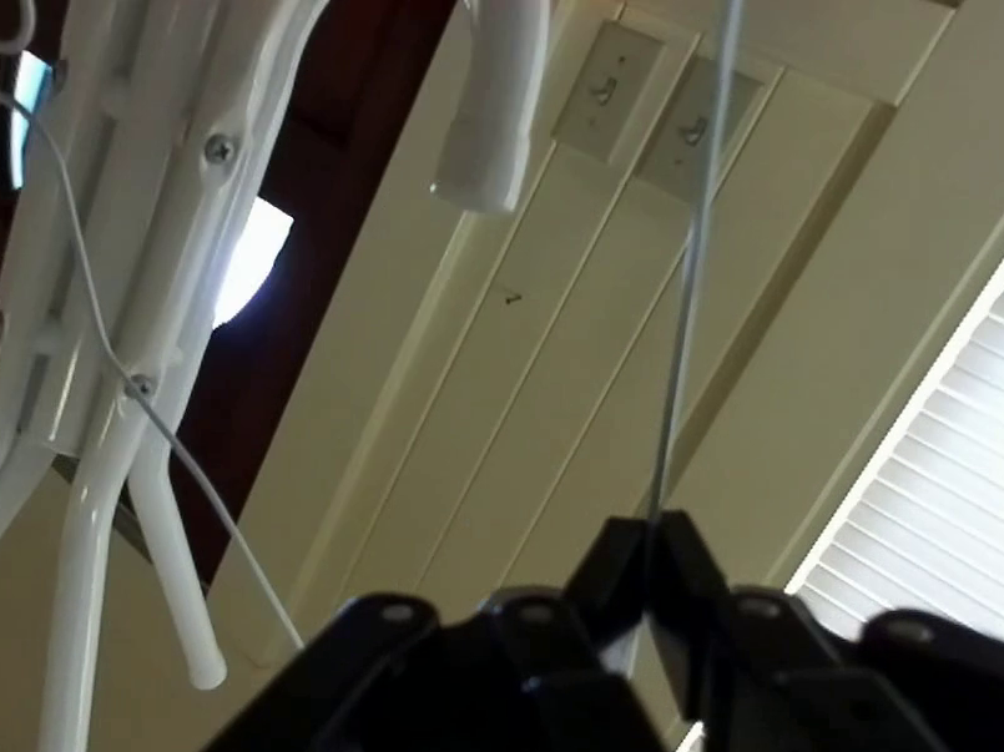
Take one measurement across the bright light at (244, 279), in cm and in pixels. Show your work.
True size ≈ 15.3 cm
Opposite edges: (227, 320), (275, 208)
Size in pixels = √((275 − 227)² + (320 − 208)²) = 122 px
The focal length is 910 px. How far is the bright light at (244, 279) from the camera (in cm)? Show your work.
Depth = focal length × true size / size in pixels = 910 × 15.3 / 122 = 114.1 cm
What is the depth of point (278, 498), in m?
1.087
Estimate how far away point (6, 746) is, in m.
1.344
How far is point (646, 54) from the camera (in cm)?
83.9
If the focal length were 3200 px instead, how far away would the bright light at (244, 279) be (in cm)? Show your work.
Depth = focal length × true size / size in pixels = 3200 × 15.3 / 122 = 401.3 cm
